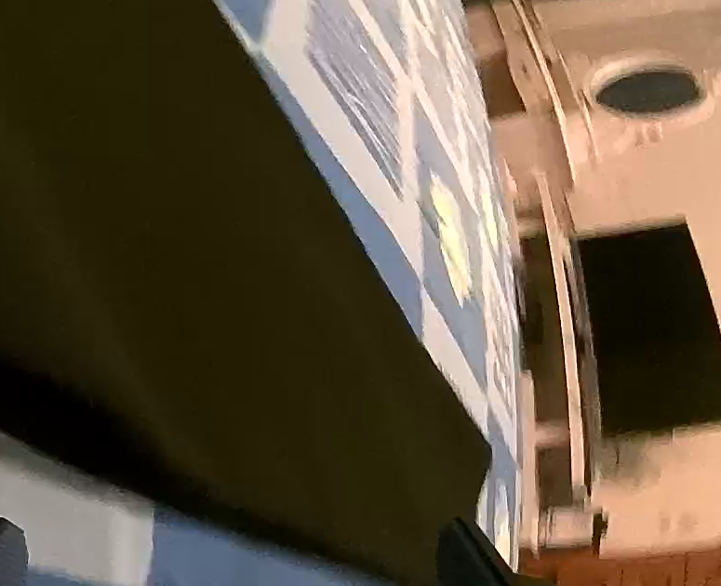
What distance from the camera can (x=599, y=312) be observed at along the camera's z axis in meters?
1.917

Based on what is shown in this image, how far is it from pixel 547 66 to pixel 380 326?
2715 millimetres

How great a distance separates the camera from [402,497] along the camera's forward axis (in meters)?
0.307

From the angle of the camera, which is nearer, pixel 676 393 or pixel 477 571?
pixel 477 571

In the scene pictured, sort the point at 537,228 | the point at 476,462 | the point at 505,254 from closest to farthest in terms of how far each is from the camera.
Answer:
the point at 476,462 < the point at 505,254 < the point at 537,228

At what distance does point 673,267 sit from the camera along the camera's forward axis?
1912 mm

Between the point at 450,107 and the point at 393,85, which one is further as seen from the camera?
the point at 450,107

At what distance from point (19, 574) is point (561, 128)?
264.4cm

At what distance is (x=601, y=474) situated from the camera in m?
1.833

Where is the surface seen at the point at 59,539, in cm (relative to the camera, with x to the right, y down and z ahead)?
(-7.2, 6.0, 11.4)

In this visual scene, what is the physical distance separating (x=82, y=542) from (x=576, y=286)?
82.53 inches

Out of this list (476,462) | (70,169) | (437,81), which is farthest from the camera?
(437,81)

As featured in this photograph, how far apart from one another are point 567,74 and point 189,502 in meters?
3.250

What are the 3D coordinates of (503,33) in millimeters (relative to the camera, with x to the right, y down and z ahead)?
(819, -1381, 2754)

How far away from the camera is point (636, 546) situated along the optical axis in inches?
65.15

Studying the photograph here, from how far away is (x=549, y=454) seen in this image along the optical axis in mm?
1707

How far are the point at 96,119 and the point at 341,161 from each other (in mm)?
207

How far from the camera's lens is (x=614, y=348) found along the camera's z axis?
1.814 metres

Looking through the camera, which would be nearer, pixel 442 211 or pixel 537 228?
pixel 442 211

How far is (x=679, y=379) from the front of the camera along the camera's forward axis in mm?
1652

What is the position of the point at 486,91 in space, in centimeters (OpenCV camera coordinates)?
(63.7, -96.8, 258.9)

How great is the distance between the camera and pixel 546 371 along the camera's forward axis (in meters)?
1.885

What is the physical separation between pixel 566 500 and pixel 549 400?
0.336 m
